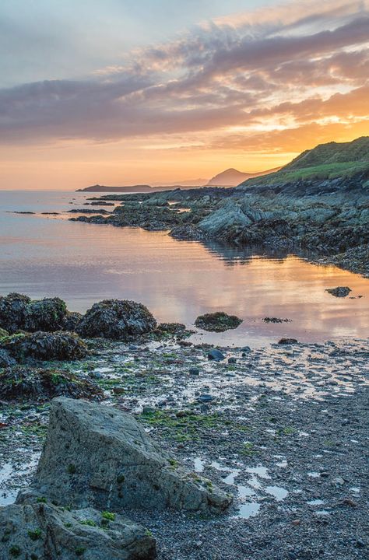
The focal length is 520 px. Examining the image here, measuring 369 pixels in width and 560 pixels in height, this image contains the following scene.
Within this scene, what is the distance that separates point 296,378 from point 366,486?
16.2 ft

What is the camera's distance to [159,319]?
18.5m

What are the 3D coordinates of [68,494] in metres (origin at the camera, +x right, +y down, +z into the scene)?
(-1.38, 2.55, 6.25)

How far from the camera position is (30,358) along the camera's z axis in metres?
13.3

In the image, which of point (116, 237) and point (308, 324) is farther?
point (116, 237)

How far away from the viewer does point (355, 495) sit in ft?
22.0

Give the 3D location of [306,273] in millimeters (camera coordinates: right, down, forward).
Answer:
(6879, -374, 29609)

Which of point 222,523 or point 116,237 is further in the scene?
point 116,237

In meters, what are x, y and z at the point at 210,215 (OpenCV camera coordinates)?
(3.05, -7.61, 61.41)

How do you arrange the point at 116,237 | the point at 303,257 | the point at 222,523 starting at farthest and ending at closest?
the point at 116,237 > the point at 303,257 > the point at 222,523

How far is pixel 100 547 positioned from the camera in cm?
498

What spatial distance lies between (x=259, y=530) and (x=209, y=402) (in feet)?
14.0

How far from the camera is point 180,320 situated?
730 inches

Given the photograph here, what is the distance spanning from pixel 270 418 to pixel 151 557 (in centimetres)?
438

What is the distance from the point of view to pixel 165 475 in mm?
6316

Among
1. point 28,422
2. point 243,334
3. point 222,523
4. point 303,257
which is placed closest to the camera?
point 222,523

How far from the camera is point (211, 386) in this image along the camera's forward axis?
1121 centimetres

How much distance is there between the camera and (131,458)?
6375 millimetres

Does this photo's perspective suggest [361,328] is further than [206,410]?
Yes

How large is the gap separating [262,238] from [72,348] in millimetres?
35881

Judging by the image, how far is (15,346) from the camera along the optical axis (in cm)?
1345

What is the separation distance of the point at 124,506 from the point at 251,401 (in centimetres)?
448

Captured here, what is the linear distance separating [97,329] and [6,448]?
28.0ft
